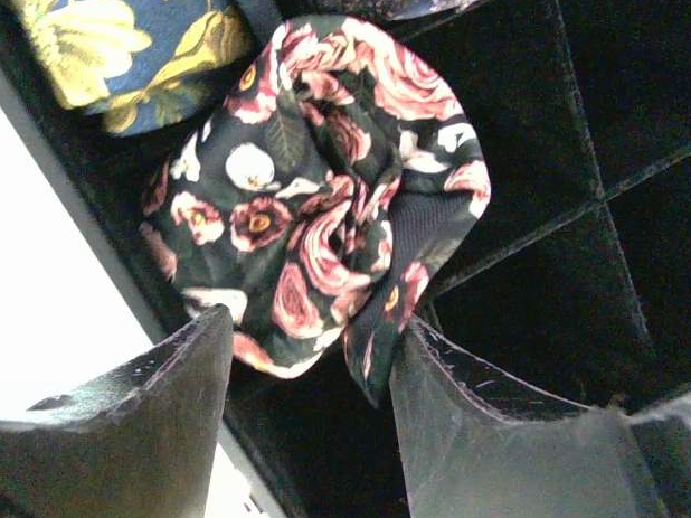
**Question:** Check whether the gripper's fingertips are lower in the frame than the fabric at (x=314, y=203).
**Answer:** Yes.

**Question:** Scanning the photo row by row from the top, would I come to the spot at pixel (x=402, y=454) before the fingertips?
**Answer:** No.

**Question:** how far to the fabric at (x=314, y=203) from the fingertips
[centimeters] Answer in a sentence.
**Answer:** From the fingertips, the distance to the fabric at (x=314, y=203) comes to 3.6 cm.

